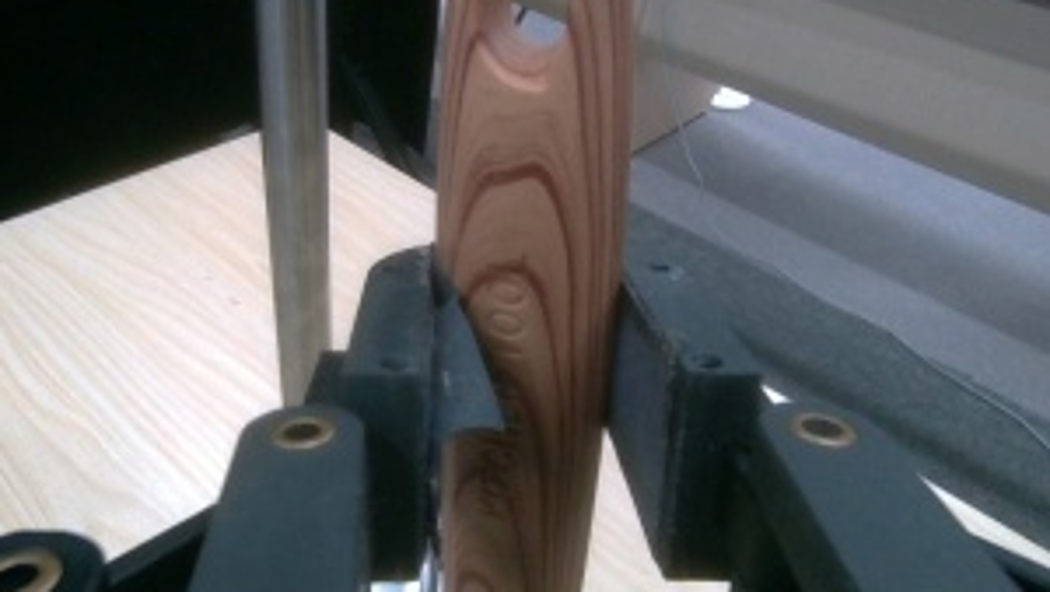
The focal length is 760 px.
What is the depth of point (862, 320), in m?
1.17
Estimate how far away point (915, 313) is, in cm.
118.7
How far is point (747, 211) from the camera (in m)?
1.36
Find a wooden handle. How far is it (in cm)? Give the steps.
Pixel: (537, 99)
Edge pixels: (439, 250), (621, 258)
Span in pixels = √((621 - 439)² + (258 - 250)²) = 182 px
Actual span ≈ 2.2 cm
Distance from the camera = focal length · actual span / span in pixels = 760 · 2.2 / 182 = 9.2 cm
